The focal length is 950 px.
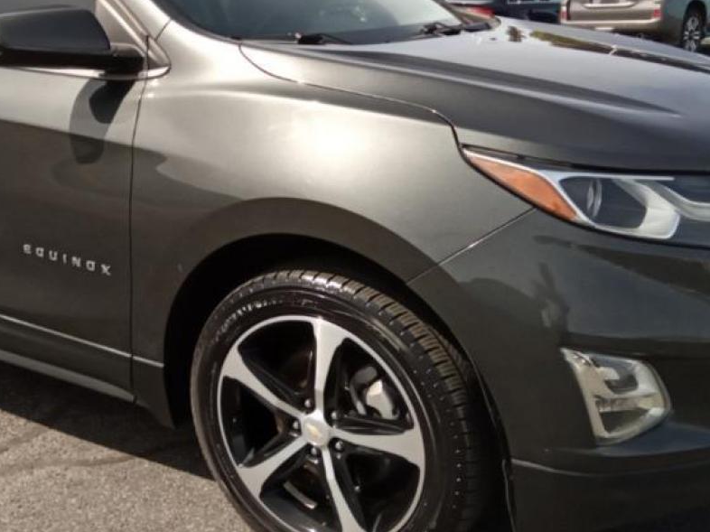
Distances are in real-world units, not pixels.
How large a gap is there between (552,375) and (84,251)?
130 centimetres

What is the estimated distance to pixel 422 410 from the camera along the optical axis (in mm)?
2151

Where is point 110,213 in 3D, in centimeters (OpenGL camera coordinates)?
(-65, 14, -248)

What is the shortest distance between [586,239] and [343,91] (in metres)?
0.65

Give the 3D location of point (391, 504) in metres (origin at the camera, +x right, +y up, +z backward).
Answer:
(0.09, -0.58, -2.36)

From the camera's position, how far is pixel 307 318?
7.42 ft

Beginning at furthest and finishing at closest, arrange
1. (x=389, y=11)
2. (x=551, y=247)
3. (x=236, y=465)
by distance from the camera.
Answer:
(x=389, y=11), (x=236, y=465), (x=551, y=247)

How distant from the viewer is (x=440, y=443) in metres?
2.15

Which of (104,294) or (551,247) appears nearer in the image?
(551,247)

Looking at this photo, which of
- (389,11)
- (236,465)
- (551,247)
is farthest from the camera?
(389,11)

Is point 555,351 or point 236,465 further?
point 236,465

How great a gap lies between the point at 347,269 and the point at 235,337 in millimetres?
360

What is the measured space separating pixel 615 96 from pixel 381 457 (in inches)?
40.4

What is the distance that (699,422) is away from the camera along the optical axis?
2067mm

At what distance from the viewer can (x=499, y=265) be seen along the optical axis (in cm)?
201

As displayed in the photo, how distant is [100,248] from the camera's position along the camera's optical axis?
2.53m

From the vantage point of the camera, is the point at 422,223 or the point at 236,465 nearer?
the point at 422,223

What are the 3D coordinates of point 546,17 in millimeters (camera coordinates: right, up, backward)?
(3520, 4613, -17929)

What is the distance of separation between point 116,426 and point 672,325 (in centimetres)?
195

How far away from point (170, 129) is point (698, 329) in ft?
4.28

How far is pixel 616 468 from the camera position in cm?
205

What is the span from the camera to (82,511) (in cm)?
268

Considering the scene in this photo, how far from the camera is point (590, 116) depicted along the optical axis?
214 cm
